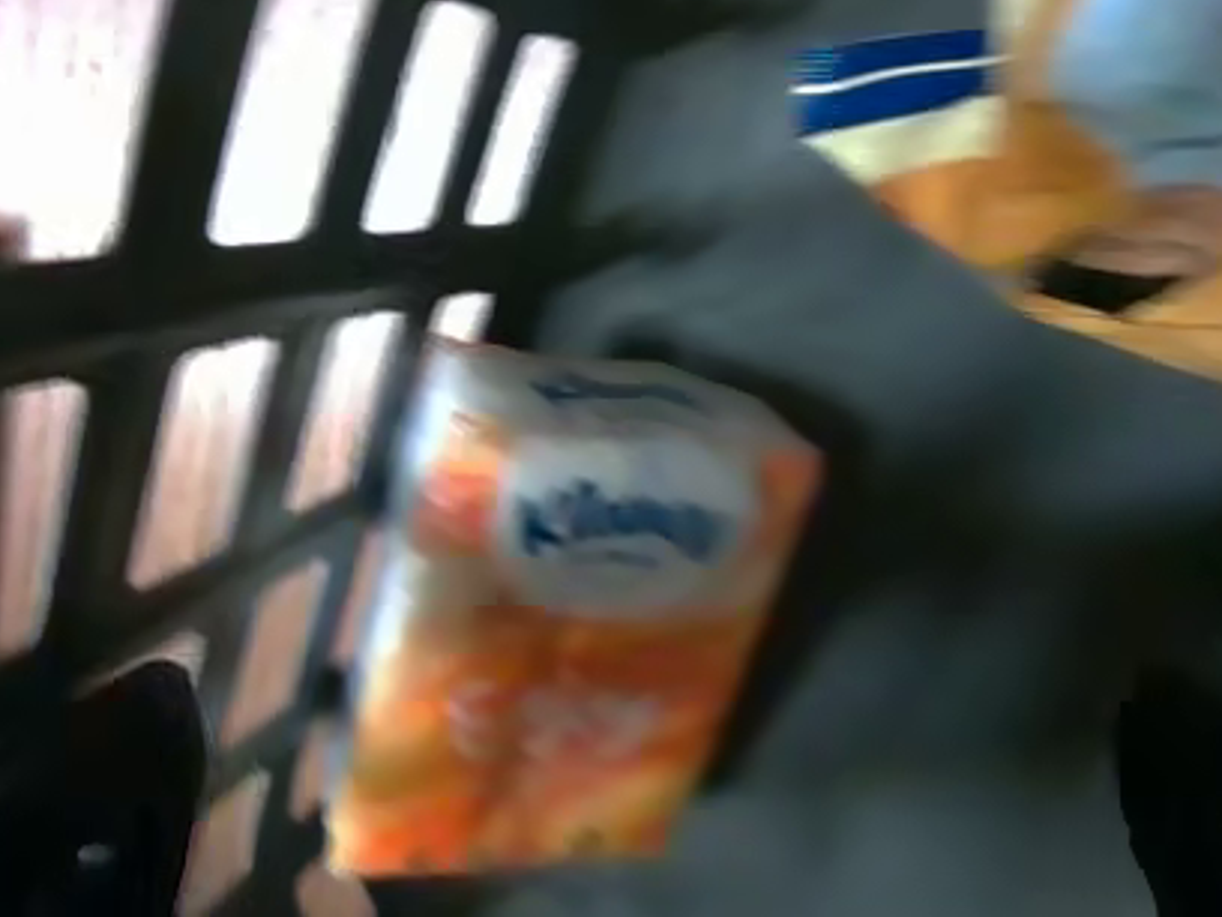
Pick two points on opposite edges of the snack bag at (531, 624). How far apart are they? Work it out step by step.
Real span ≈ 5.2 cm
Endpoints: (375, 593), (745, 667)
Span in pixels = √((745 − 375)² + (667 − 593)²) = 377 px
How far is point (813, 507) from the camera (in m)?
0.152
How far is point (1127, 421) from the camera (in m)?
0.139
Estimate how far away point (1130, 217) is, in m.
0.090
